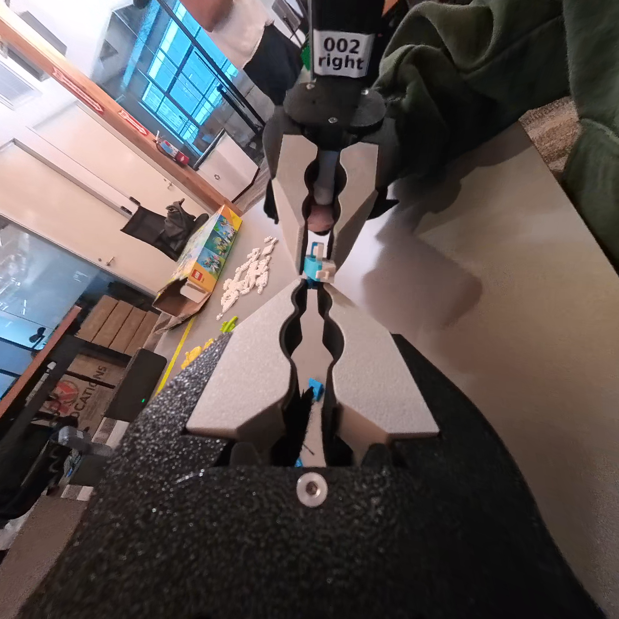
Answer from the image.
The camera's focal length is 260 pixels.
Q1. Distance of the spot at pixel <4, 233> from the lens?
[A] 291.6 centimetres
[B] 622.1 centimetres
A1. A

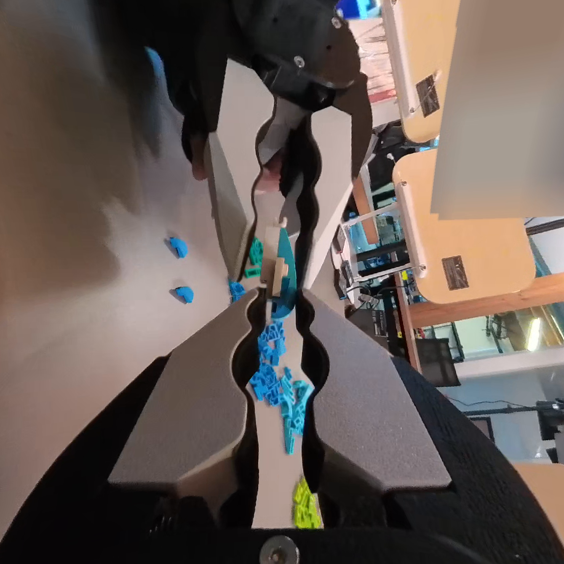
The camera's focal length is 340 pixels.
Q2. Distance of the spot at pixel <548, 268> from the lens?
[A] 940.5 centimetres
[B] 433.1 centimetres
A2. B

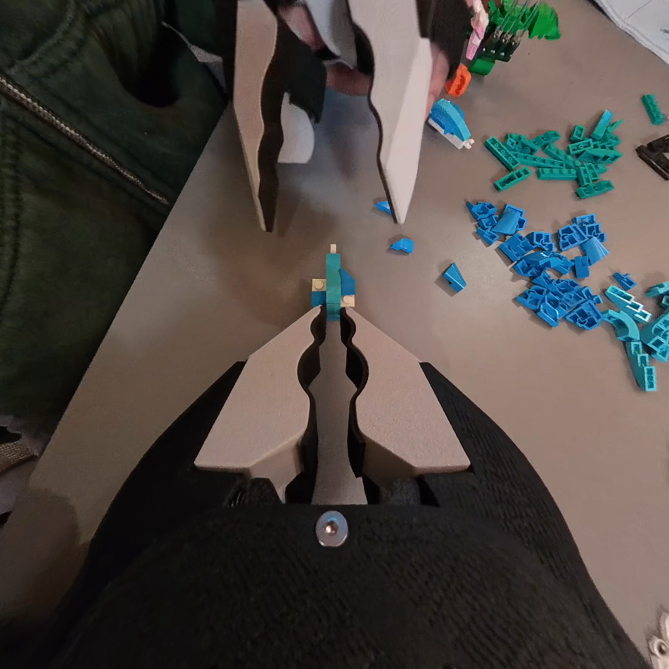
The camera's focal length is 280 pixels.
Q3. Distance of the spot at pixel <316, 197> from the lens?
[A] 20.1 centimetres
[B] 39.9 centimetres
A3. A

